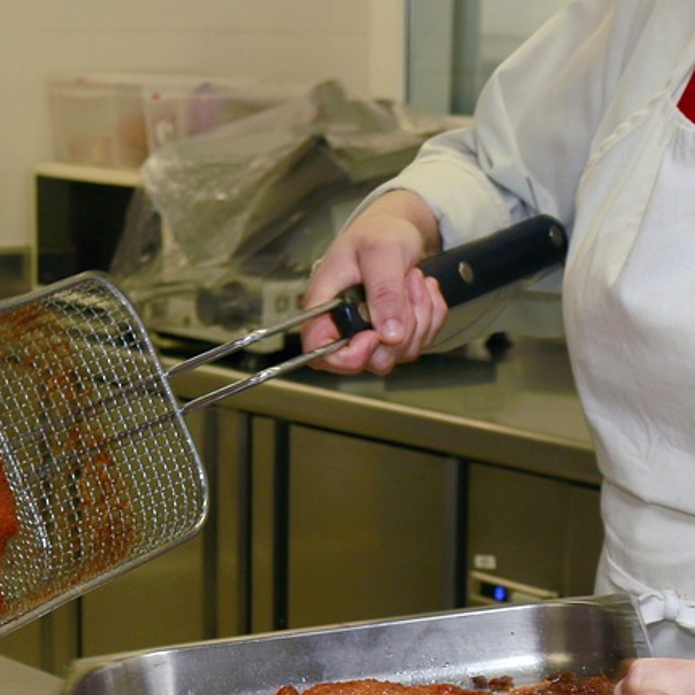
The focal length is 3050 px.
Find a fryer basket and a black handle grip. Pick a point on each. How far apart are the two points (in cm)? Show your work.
Fryer basket: at (41, 421), depth ≈ 182.8 cm
Black handle grip: at (476, 266), depth ≈ 195.8 cm
Gap in the image plane ≈ 28.9 cm
Depth gap = 195.8 - 182.8 = 13.0 cm
Total distance = √(gap in the image plane² + depth gap²) = √(28.9² + 13.0²) = 31.7 cm
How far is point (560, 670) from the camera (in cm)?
167.1
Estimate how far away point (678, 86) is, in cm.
186.9
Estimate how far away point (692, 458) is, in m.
1.821
